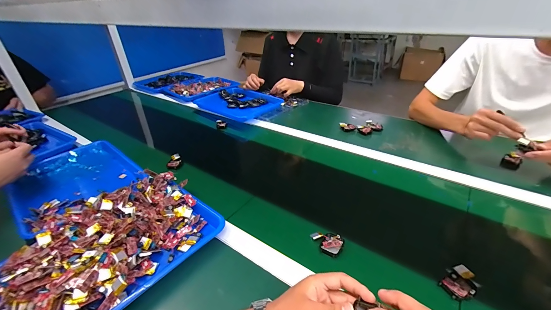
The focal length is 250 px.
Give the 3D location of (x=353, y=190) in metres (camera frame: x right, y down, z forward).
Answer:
(0.403, 0.183, 1.293)

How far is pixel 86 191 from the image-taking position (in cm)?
61.2

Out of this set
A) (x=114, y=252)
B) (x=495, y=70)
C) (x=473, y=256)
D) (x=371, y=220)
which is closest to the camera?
(x=114, y=252)

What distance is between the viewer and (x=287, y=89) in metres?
1.023

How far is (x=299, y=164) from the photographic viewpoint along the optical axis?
1.352 meters

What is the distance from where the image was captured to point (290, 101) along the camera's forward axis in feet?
3.416

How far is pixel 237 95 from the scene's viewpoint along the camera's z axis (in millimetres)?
1096

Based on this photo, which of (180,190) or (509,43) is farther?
(509,43)

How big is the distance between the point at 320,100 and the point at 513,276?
979 millimetres

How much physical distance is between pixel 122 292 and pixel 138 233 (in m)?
0.099

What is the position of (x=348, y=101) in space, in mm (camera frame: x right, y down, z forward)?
(699, -505, 2397)

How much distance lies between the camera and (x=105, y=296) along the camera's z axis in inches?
14.62

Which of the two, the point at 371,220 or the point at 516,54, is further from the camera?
the point at 371,220

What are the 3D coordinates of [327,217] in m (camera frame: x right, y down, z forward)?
(0.279, 0.332, 1.342)

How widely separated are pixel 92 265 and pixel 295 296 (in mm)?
313

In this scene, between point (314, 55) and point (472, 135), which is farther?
point (314, 55)

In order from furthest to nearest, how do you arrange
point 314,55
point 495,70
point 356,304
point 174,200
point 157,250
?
point 314,55
point 495,70
point 174,200
point 157,250
point 356,304

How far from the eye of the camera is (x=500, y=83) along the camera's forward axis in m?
0.739

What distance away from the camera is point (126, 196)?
0.492m

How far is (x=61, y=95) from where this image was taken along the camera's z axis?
143.3cm

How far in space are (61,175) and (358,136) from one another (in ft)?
2.837

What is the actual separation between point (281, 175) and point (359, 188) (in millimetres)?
421

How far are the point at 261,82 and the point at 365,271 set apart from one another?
866 millimetres
